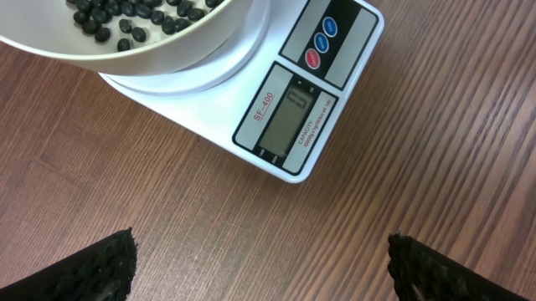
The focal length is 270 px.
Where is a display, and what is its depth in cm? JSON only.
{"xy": [278, 138], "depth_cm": 19.8}
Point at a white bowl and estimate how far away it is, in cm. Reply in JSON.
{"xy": [39, 29], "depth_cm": 14.9}
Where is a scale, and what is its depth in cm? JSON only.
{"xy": [260, 97], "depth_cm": 19.7}
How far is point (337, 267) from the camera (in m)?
0.21
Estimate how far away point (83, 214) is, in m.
0.21
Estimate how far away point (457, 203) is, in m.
0.21
